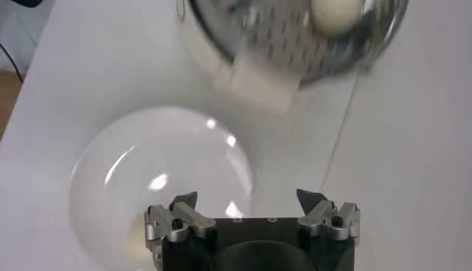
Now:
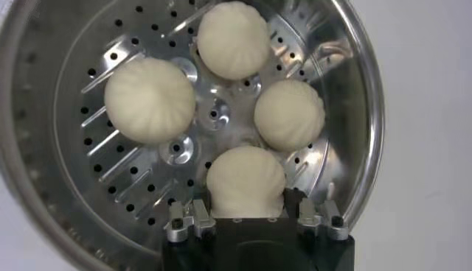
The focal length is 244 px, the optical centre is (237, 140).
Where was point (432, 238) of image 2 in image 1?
[398, 149]
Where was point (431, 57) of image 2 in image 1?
[447, 20]
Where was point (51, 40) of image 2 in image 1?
out of view
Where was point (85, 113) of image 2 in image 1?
out of view
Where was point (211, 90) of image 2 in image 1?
out of view
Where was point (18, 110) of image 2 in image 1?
out of view
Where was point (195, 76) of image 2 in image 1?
out of view
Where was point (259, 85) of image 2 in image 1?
out of view
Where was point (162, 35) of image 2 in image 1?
out of view
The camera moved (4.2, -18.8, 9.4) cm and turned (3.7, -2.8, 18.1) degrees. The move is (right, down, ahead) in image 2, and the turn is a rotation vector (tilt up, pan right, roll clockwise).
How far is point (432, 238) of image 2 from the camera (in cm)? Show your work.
Match in image 1: (398, 149)
Lens distortion: small
With the camera's turn undone = (398, 149) rotated by (-3.7, 2.8, -18.1) degrees = (412, 111)
Shift in y = 111 - 238 = -127 px
Pixels from centre = 111 - 140 = -29 px
Depth = (focal length * move down - pixels from centre * move ahead) / shift = (244 * (-18.8) - (-29) * 9.4) / (-127) = (-4587.2 - (-272.6)) / (-127) = -4314.6 / (-127) = 34.0 cm
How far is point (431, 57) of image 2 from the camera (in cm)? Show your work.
Match in image 1: (447, 20)
Lens distortion: small
With the camera's turn undone = (447, 20) rotated by (-3.7, 2.8, -18.1) degrees = (414, -26)
Shift in y = -26 - 57 = -83 px
Pixels from centre = -26 - 140 = -166 px
Depth = (focal length * move down - pixels from centre * move ahead) / shift = (244 * (-18.8) - (-166) * 9.4) / (-83) = (-4587.2 - (-1560.4)) / (-83) = -3026.8 / (-83) = 36.5 cm
